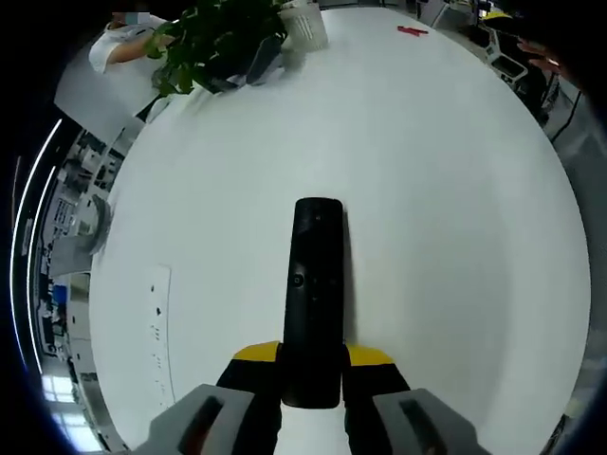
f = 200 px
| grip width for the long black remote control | 3.4 centimeters |
